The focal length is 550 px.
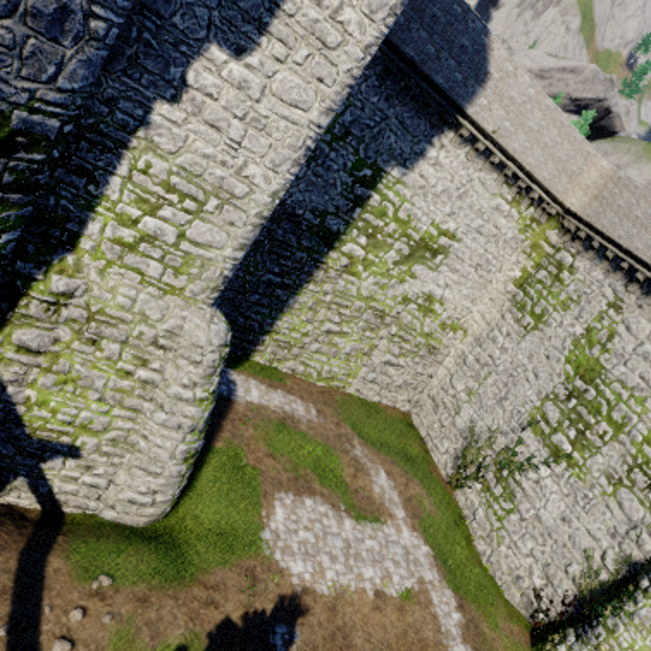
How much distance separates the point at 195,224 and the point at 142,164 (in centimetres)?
158

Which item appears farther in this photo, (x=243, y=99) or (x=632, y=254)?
(x=632, y=254)

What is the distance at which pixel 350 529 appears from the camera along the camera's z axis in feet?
62.0

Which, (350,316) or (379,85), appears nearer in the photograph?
(379,85)

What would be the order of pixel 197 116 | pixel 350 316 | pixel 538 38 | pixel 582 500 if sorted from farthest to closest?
pixel 538 38 > pixel 350 316 > pixel 582 500 > pixel 197 116

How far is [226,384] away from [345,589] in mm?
8619

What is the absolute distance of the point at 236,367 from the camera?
22744 millimetres

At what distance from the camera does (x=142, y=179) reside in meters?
12.1

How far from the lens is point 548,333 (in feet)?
78.8

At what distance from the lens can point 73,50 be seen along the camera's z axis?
29.9 feet

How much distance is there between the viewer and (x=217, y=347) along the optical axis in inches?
553

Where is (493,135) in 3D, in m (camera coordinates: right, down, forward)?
(6.87, -7.65, 22.00)

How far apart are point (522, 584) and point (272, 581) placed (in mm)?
11189

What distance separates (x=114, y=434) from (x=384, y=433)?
14.0m

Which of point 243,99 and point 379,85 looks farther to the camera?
point 379,85

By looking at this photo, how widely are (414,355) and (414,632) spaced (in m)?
13.7

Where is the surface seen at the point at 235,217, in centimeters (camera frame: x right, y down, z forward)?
(-191, -236, 1305)

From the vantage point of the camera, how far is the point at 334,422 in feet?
77.6

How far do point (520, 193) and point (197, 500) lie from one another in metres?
18.6

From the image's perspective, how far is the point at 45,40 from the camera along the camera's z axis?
869 centimetres

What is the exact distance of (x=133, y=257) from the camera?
13.0 meters

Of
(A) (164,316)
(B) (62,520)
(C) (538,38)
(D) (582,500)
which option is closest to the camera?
(A) (164,316)

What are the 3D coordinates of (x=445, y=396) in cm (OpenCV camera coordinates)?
(632, 378, 2794)
